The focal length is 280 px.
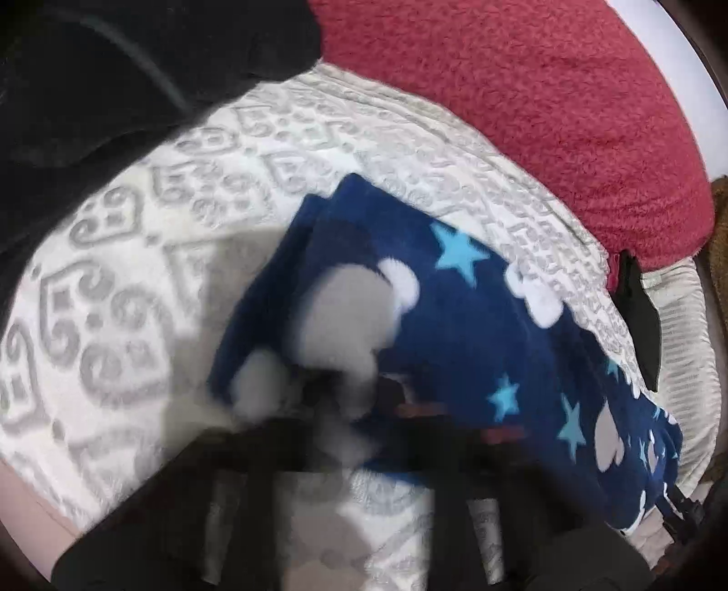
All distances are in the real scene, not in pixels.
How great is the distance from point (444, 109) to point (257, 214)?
0.376 m

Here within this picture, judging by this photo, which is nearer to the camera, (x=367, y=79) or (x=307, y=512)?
(x=307, y=512)

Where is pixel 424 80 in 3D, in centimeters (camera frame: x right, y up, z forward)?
(11.1, 34.3, 34.2)

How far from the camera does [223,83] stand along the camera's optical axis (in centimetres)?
20.0

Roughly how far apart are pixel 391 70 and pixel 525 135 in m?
0.247

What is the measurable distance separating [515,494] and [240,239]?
0.188m

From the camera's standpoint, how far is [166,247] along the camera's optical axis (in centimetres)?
14.8

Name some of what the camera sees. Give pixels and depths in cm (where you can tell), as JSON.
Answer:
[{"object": "patterned bedspread", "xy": [136, 272], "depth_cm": 13.3}, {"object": "pants", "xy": [455, 318]}]

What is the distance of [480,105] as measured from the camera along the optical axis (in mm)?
347

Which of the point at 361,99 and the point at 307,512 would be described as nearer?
the point at 307,512

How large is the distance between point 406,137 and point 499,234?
172mm

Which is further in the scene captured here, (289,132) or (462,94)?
(462,94)

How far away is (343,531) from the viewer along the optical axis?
0.327 ft

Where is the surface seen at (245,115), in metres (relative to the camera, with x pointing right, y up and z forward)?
(-0.116, 0.192, 0.239)

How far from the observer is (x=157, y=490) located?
4.7 centimetres

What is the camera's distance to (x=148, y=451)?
0.291ft

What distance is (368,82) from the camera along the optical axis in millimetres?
360

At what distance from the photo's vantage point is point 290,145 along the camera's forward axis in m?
0.240
